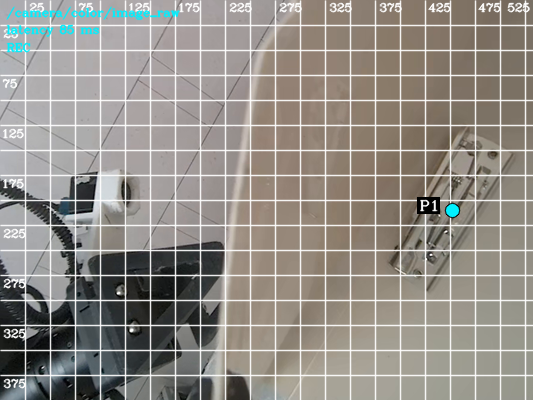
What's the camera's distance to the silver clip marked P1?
About 24.8 cm
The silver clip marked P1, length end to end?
About 9.7 cm
